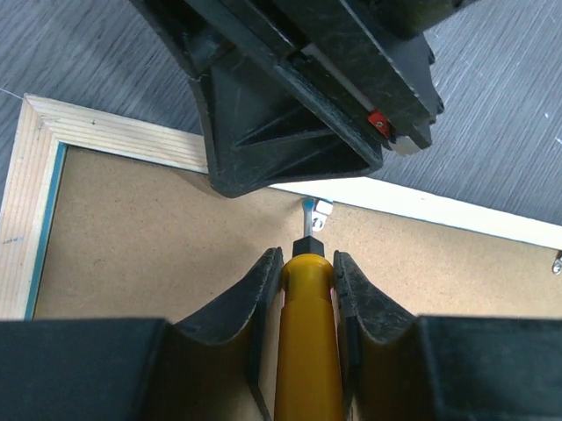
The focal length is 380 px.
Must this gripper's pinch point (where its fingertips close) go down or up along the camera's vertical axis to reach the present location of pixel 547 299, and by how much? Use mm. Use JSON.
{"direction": "down", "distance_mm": 42}

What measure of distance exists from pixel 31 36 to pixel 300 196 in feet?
0.43

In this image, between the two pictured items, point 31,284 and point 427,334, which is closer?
point 427,334

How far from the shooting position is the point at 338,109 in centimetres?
10.4

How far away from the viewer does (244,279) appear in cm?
11.1

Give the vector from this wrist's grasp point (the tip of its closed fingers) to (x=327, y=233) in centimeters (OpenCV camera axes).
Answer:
(1.5, -0.7, 4.7)

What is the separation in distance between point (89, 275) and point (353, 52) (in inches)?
5.73

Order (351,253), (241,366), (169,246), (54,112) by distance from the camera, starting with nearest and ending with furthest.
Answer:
1. (241,366)
2. (54,112)
3. (169,246)
4. (351,253)

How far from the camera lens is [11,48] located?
6.41 inches

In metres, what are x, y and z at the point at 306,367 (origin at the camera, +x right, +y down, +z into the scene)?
(0.006, 0.037, 0.088)

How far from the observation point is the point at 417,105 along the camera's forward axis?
90 millimetres

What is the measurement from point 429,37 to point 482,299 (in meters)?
0.16

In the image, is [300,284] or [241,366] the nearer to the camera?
[241,366]

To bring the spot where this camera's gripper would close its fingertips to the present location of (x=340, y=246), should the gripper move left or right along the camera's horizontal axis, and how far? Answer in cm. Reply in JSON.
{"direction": "right", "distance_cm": 2.2}

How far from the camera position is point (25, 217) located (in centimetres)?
15.2

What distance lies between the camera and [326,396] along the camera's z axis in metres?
0.08

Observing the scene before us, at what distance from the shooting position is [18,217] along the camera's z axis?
151mm

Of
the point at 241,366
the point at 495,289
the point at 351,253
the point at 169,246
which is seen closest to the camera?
the point at 241,366

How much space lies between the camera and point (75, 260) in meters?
0.17

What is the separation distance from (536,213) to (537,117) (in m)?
0.07

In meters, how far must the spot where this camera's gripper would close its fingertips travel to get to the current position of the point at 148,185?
0.08

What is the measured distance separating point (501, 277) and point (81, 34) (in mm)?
262

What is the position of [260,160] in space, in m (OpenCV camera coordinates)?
(-0.008, -0.019, 0.147)

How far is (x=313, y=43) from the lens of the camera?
0.270 feet

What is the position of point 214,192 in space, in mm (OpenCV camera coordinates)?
(-30, -8, 179)

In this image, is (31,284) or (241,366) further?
(31,284)

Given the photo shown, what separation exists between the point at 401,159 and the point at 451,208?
4.1cm
